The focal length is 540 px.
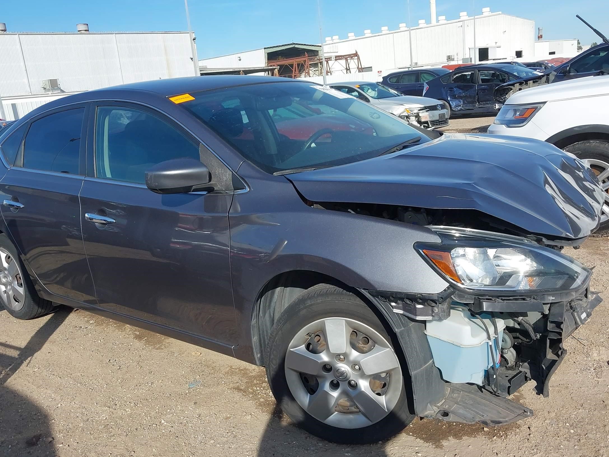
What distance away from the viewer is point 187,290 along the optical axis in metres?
2.96

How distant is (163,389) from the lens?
3.35 meters

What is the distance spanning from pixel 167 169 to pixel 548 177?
1.87 m

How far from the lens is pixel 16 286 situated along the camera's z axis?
172 inches

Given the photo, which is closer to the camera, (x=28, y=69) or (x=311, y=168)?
(x=311, y=168)

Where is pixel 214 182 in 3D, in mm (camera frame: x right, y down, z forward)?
(-463, -235, 2790)

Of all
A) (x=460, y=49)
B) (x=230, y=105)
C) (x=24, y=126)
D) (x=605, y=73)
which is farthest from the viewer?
(x=460, y=49)

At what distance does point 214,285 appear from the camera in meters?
2.83

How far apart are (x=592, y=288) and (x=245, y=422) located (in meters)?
2.79

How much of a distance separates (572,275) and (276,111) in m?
1.89

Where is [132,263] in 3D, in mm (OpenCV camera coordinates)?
(-1011, 204, 3157)

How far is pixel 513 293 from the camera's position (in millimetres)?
2185

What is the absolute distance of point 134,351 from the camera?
3.91 meters

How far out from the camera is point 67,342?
4.14 m

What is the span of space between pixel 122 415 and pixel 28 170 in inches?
76.8

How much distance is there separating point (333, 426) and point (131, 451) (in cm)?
108

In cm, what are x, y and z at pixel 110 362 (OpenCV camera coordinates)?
(-137, 95, 377)

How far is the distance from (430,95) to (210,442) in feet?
52.4

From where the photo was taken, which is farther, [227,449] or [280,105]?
[280,105]

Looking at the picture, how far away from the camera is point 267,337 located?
2.84m

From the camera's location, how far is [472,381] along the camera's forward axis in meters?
2.37

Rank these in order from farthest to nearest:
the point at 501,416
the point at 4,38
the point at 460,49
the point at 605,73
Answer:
the point at 460,49
the point at 4,38
the point at 605,73
the point at 501,416
